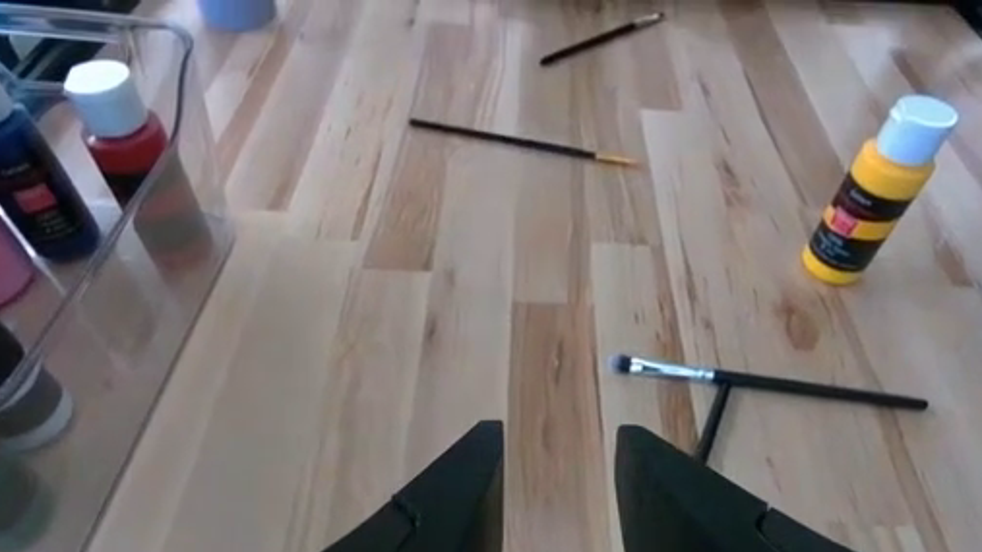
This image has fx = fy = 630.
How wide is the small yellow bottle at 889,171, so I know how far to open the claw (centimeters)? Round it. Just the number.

3

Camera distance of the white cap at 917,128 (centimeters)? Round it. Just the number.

28

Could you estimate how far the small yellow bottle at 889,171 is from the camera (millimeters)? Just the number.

296

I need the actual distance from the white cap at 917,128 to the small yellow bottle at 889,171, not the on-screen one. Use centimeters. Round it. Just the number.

2

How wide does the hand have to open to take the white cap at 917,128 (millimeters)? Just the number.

25

